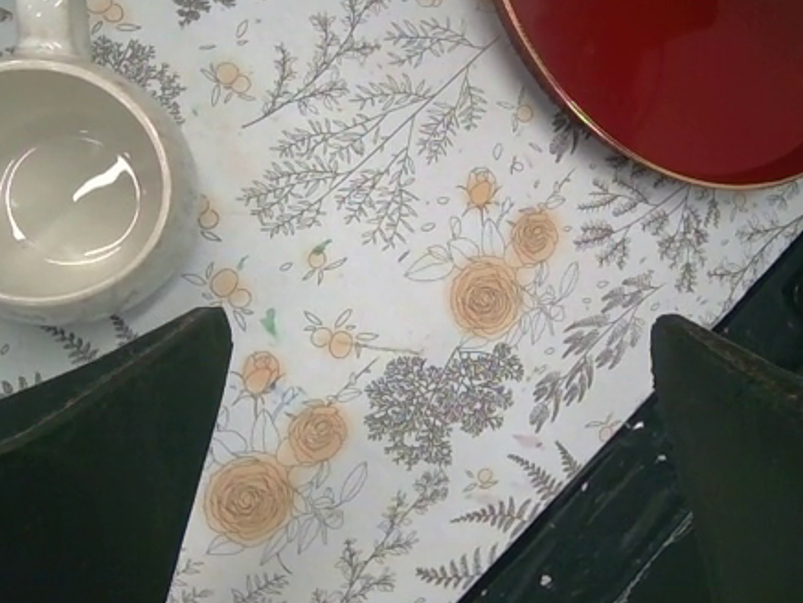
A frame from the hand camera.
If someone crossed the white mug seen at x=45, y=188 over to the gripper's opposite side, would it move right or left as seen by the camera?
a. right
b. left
a
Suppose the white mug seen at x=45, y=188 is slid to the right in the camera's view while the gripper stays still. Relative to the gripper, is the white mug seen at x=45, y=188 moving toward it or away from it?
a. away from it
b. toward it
b
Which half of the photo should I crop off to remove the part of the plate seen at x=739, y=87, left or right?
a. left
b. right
b
